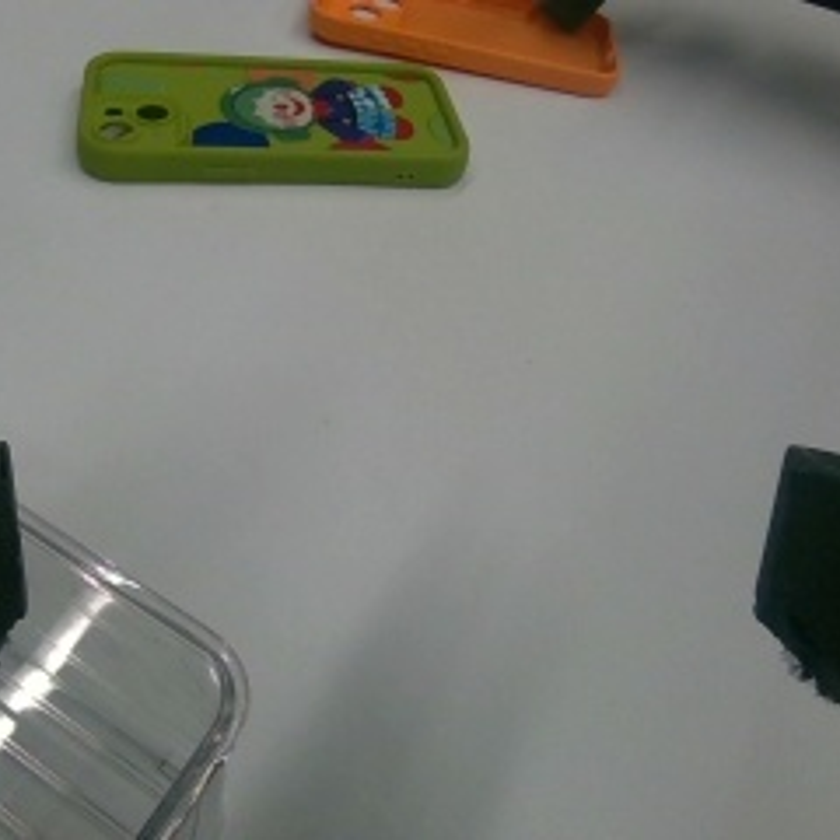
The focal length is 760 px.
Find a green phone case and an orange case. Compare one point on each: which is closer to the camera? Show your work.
Green phone case: pixel (190, 117), depth ≈ 29.3 cm
Orange case: pixel (477, 36), depth ≈ 38.2 cm
Compare the depths: 29.3 < 38.2
Closer to the camera: green phone case
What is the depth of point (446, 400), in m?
0.233
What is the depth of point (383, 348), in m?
0.244
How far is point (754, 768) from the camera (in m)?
0.176
